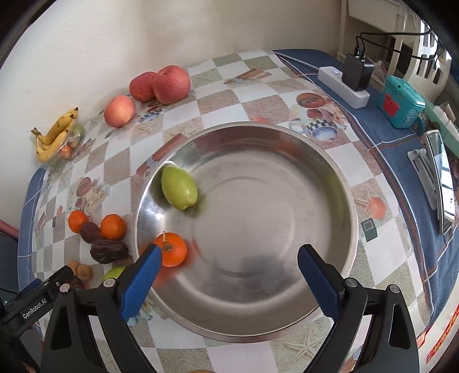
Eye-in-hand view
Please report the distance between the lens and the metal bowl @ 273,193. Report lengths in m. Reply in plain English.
The range from the camera to the metal bowl @ 273,193 is 0.19 m.
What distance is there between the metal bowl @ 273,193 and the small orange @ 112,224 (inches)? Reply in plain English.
The actual distance between the metal bowl @ 273,193 and the small orange @ 112,224 is close to 8 in.
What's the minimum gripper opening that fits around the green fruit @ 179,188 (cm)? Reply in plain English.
The breadth of the green fruit @ 179,188 is about 4 cm.
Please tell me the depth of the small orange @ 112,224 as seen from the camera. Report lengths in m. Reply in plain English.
The camera sees the small orange @ 112,224 at a depth of 0.18 m.
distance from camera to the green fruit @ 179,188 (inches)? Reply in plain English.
The camera sees the green fruit @ 179,188 at a depth of 7 in.
